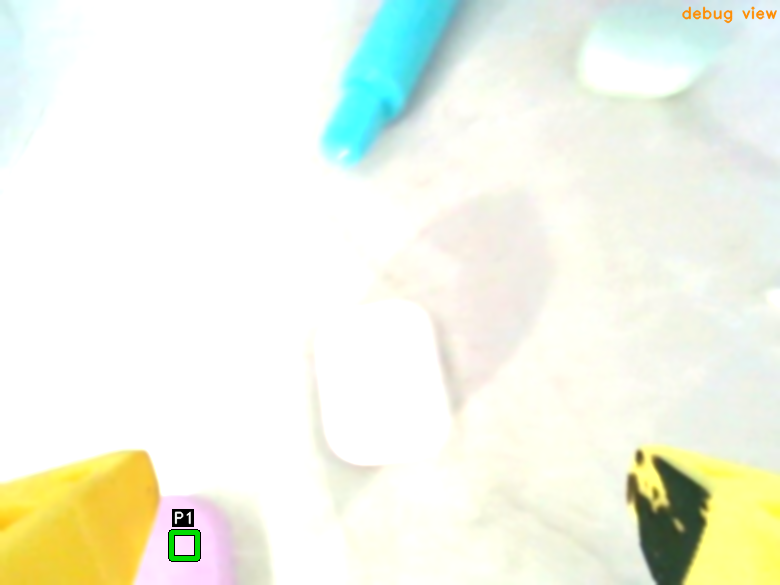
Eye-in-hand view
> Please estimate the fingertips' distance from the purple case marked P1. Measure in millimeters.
106
